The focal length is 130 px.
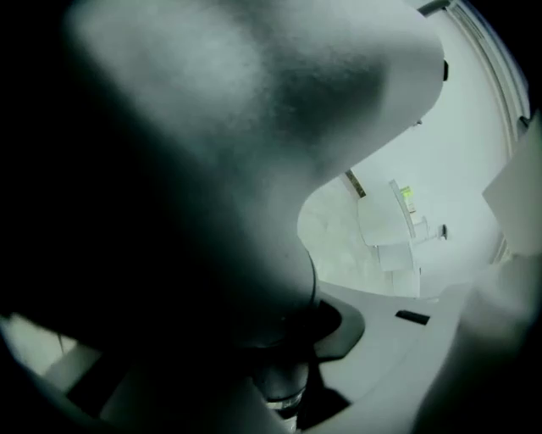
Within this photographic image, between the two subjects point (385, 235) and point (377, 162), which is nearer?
point (385, 235)

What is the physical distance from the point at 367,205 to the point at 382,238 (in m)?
0.39

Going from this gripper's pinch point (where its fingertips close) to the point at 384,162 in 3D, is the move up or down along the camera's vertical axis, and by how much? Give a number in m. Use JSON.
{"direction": "up", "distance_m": 0.698}

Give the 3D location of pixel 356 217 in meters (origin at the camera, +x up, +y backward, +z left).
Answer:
(-0.019, -1.170, -0.875)

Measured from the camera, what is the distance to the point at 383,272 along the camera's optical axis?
1.24m

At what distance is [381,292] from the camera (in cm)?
103.3

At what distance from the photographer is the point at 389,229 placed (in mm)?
893

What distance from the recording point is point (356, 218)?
45.67 inches

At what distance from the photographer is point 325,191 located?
92.3 centimetres

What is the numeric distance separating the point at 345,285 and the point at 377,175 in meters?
1.46

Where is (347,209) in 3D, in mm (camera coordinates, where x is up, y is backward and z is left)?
(52, -1067, -695)

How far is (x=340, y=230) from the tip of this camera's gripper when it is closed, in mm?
879

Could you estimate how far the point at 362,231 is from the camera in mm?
1085

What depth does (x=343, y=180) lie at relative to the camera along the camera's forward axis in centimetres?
133.9

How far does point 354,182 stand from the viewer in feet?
5.02

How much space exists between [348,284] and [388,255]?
1.13 meters

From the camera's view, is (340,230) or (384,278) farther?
(384,278)

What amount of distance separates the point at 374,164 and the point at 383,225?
0.84 metres

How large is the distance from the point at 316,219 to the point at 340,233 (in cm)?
26.5

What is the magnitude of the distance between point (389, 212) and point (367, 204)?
0.29 meters

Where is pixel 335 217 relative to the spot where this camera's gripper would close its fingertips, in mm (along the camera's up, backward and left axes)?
(40, -749, -452)

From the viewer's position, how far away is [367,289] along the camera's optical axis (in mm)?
820

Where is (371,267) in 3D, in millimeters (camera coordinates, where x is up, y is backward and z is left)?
(-504, -1008, -968)
